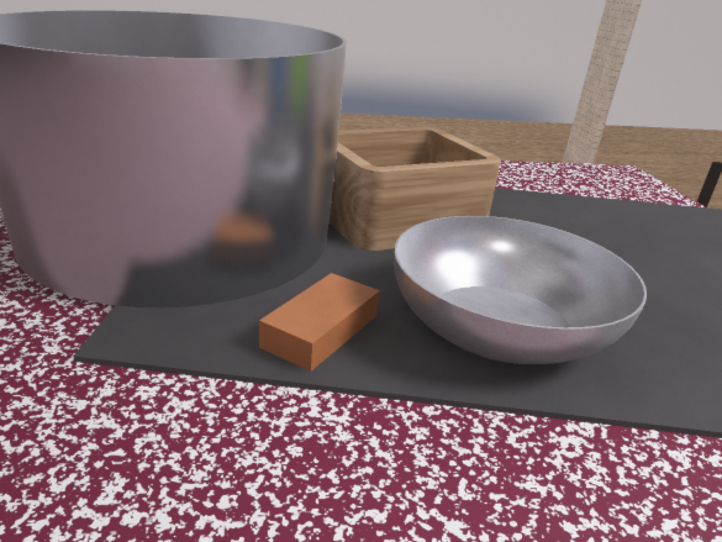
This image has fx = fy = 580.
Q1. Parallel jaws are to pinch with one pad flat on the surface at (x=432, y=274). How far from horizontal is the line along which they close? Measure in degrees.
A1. 48°

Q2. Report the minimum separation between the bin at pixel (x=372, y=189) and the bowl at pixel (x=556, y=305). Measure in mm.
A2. 39 mm

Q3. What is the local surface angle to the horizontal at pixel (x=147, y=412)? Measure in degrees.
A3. 0°

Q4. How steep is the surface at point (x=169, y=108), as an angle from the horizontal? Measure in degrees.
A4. 89°

